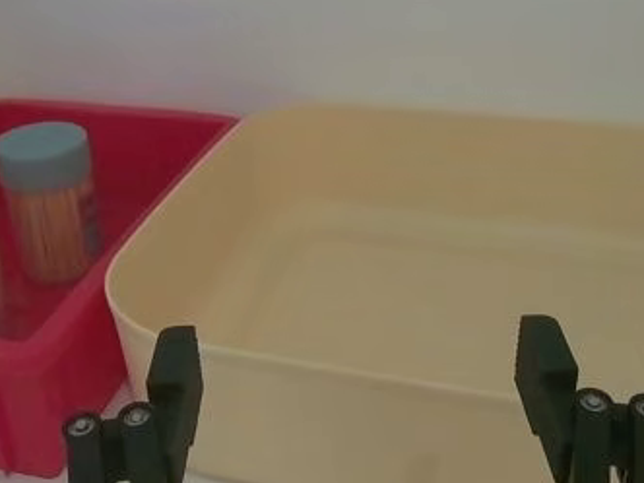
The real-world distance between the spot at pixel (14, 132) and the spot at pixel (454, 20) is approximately 26.3 centimeters.
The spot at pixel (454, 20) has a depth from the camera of 44.9 centimeters.
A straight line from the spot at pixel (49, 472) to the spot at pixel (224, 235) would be 15.6 centimeters long.
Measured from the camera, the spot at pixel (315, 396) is 27.4 centimeters away.
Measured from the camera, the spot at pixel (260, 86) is 50.9 centimeters away.
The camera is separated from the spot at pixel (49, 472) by 32.2 centimeters.
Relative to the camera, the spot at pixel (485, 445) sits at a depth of 26.6 centimeters.
